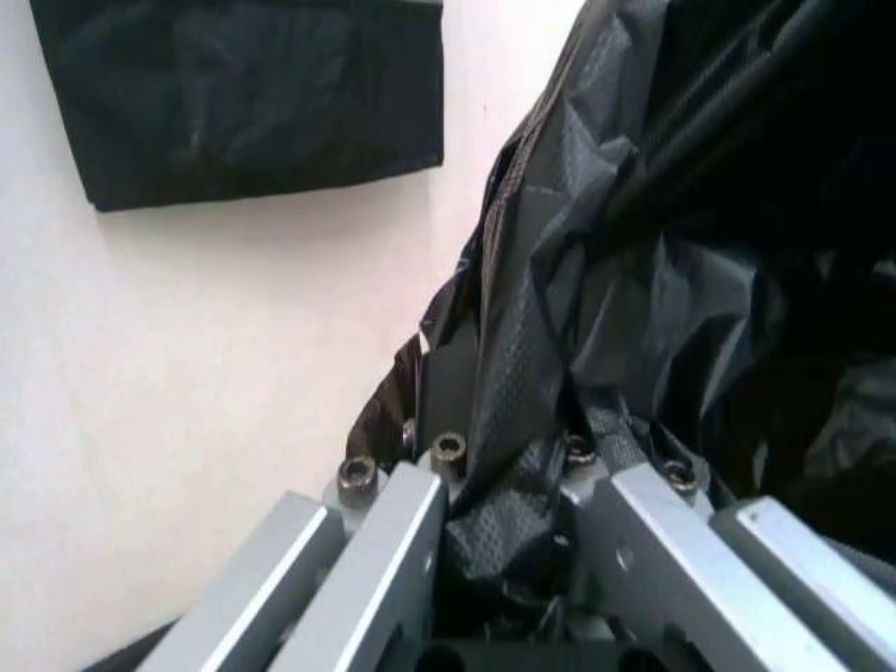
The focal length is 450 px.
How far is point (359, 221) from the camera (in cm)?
47.4
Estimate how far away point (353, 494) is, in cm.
9.0
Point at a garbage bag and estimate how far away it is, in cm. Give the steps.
Location: (193, 98)
Edges: (60, 105), (441, 102)
Span in the image = sqrt((441 - 60)^2 + (105 - 102)^2) = 381 px
Physical span: about 29.8 cm
Distance = focal length * physical span / span in the image = 450 * 29.8 / 381 = 35.2 cm
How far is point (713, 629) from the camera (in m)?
0.060
